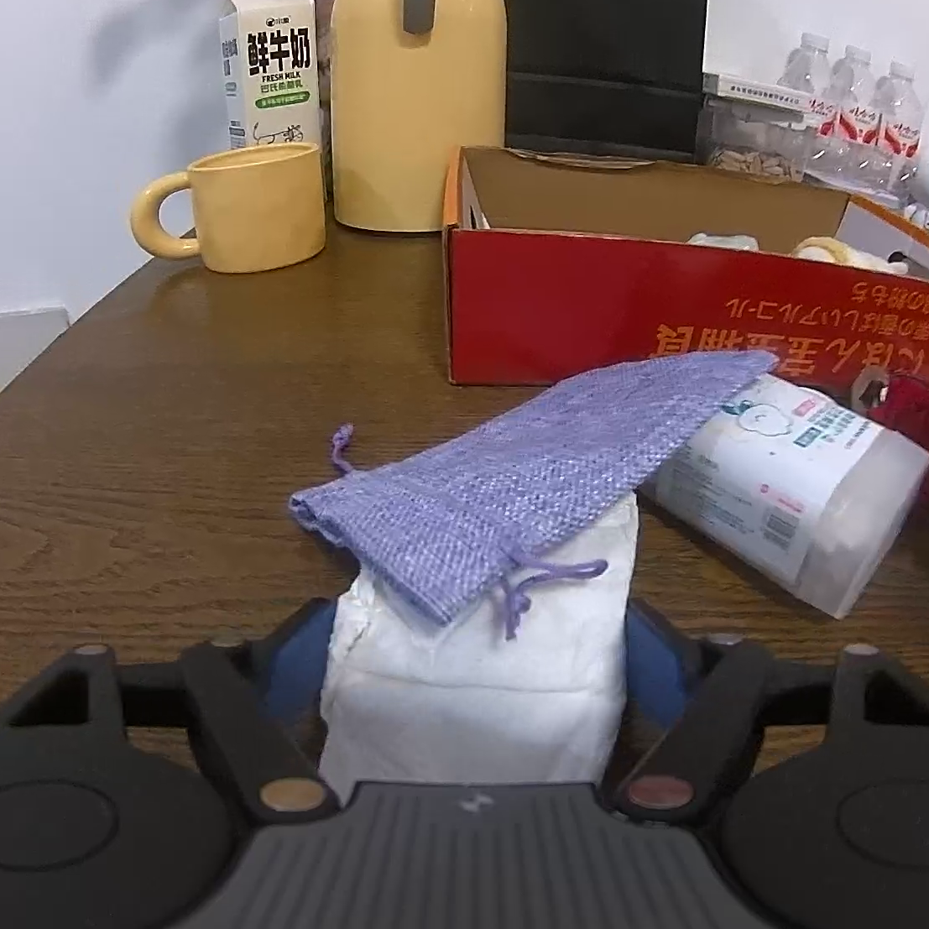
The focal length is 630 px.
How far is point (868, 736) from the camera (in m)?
0.061
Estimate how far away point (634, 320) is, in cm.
25.2
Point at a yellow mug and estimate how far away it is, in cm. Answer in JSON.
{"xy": [256, 197], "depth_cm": 36.6}
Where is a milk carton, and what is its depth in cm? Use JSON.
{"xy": [270, 76], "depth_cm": 45.2}
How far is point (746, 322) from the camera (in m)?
0.252
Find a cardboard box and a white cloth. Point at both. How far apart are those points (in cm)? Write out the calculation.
Cardboard box: pixel (573, 269), depth ~ 23.8 cm
White cloth: pixel (420, 701), depth ~ 12.0 cm
Gap in the image plane ~ 13.3 cm
Depth gap = 23.8 - 12.0 = 11.8 cm
Total distance = sqrt(gap in the image plane**2 + depth gap**2) = sqrt(13.3**2 + 11.8**2) = 17.8 cm
